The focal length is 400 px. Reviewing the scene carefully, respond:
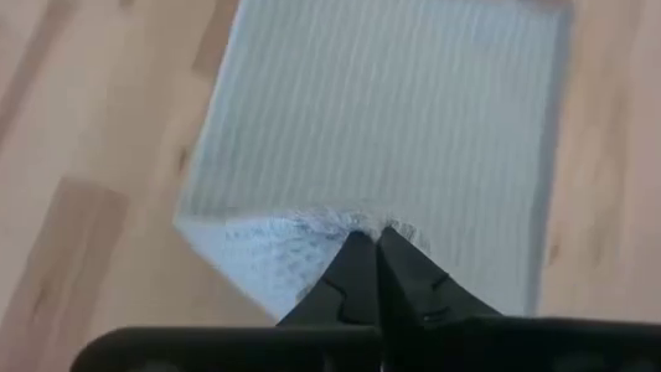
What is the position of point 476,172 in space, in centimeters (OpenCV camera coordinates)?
(8.4, -0.8, 23.3)

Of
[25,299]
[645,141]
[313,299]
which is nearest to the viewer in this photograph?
[313,299]

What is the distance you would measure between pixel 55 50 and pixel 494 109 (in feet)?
0.828

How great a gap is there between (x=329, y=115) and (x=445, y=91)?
0.072 meters

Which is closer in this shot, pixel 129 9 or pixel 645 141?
pixel 129 9

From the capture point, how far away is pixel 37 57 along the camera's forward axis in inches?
8.41

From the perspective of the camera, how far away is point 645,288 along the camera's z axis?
0.234m

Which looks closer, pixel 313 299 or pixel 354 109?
pixel 313 299

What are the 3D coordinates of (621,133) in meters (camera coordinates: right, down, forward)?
(0.181, -0.033, 0.248)

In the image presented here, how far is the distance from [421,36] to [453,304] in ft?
0.695

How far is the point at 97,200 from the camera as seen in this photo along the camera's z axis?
206 millimetres

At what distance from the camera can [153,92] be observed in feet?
0.716

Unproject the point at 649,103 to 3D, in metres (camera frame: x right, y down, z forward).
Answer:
(0.203, -0.053, 0.254)

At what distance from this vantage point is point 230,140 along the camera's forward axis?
21.9 centimetres

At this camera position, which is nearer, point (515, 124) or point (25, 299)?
point (25, 299)

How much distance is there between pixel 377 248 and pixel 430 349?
34 millimetres

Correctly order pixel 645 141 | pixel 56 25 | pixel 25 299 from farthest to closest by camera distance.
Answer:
pixel 645 141 > pixel 56 25 > pixel 25 299

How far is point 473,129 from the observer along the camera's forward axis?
0.237 meters

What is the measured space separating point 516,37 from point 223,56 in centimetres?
18.0

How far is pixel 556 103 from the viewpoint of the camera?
0.808 ft

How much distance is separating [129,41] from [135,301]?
141 millimetres

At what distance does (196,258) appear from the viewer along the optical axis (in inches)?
8.15

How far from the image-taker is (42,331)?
193mm
